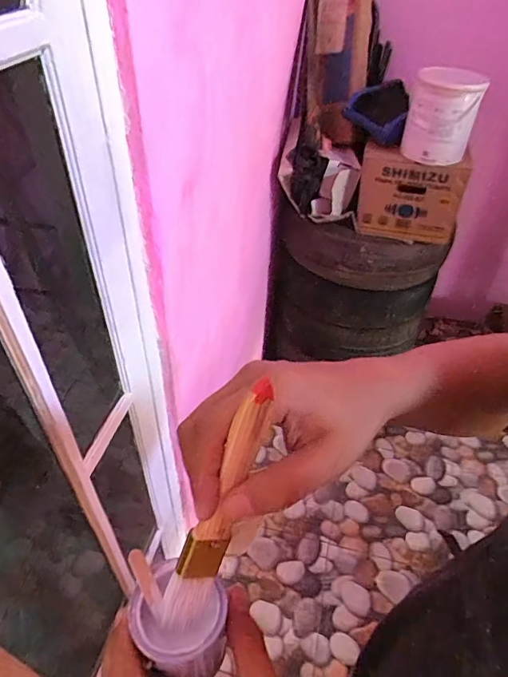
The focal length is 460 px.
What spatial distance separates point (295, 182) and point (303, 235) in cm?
18.3

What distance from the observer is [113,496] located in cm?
140.8

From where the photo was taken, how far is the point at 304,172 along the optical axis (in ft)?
4.402

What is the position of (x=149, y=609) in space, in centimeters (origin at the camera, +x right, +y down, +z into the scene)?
(-6.2, 16.1, 27.2)

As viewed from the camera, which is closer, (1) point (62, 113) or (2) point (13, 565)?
(1) point (62, 113)

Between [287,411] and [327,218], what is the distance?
1.303 metres

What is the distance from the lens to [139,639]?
25.4 cm

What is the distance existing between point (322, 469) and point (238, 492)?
4.5cm

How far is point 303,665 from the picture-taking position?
1.226 m

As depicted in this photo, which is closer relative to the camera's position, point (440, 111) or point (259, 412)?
point (259, 412)

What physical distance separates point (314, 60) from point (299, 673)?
5.848ft

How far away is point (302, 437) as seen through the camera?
25.2cm

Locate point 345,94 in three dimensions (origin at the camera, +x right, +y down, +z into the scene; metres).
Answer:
(0.354, -0.945, 1.774)

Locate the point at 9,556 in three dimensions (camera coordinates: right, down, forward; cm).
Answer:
(-72.6, 64.7, 135.7)

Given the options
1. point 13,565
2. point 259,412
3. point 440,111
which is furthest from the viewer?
point 13,565

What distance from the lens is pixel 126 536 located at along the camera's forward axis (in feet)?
4.577

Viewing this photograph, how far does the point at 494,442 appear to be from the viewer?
0.779ft

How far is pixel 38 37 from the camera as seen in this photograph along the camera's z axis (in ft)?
1.219

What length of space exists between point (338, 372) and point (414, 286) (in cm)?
136.2

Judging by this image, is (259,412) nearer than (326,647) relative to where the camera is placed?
Yes

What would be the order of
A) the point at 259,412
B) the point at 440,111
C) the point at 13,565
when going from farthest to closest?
the point at 13,565 → the point at 440,111 → the point at 259,412

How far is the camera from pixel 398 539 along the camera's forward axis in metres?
1.487

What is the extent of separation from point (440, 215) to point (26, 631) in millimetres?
1673
